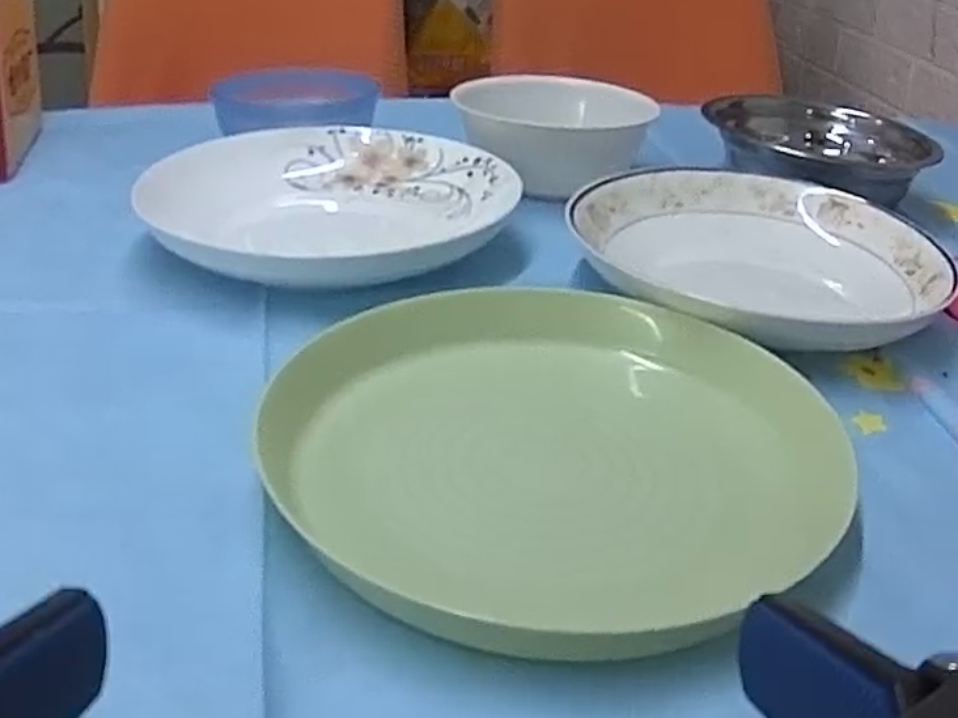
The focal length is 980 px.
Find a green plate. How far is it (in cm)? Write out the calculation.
Location: (552, 468)
Endpoints: (255, 453), (857, 496)
Apparent size = √((857 - 255)² + (496 - 453)²) = 604 px
True size ≈ 17.4 cm
Depth = focal length × true size / apparent size = 980 × 17.4 / 604 = 28.2 cm
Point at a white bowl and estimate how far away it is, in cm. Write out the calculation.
Location: (552, 135)
Endpoints: (464, 129), (642, 147)
Apparent size = √((642 - 464)² + (147 - 129)²) = 179 px
True size ≈ 9.4 cm
Depth = focal length × true size / apparent size = 980 × 9.4 / 179 = 51.5 cm
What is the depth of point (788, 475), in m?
0.287
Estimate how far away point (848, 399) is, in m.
0.339
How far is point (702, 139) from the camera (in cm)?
64.2
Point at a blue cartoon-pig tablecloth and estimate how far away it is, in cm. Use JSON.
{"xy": [11, 436], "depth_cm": 30.2}
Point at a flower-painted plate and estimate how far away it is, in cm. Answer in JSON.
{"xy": [325, 207], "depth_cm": 48.9}
